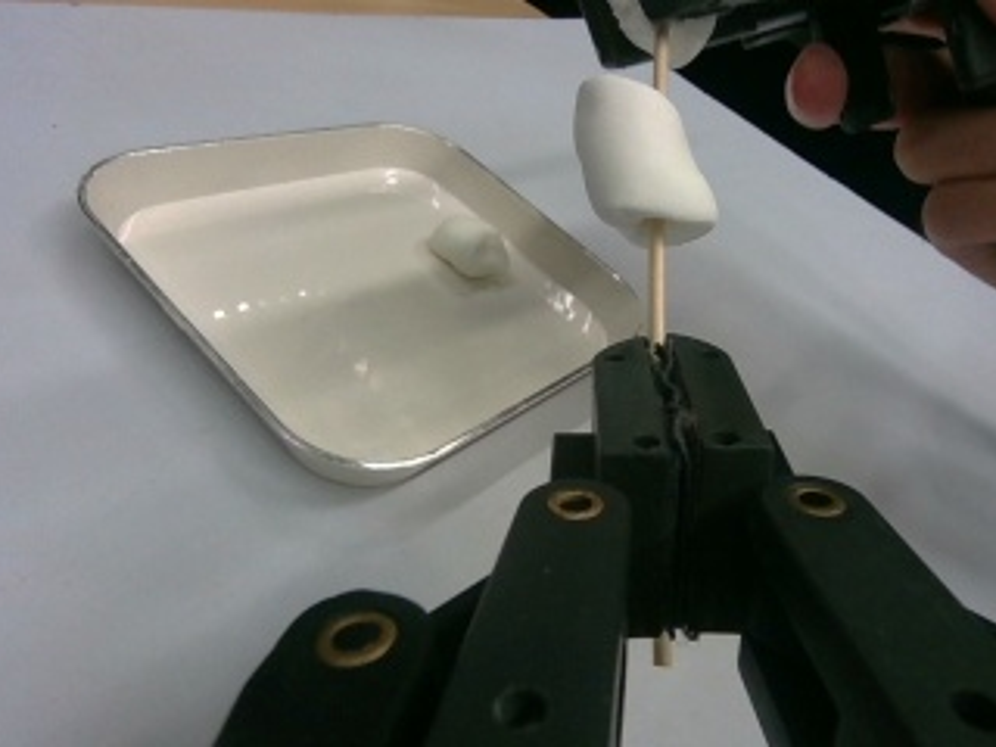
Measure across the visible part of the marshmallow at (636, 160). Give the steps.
Physical span ~ 2.3 cm
Edges: (586, 183), (685, 139)
Apparent span = sqrt((685 - 586)**2 + (183 - 139)**2) = 108 px
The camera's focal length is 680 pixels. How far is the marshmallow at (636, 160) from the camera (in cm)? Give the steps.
Distance from the camera = focal length * physical span / apparent span = 680 * 2.3 / 108 = 14.5 cm
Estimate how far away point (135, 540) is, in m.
0.156
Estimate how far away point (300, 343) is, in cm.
21.3
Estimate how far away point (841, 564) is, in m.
0.064
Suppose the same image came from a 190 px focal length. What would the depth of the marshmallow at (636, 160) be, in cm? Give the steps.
Distance from the camera = focal length * physical span / apparent span = 190 * 2.3 / 108 = 4.0 cm
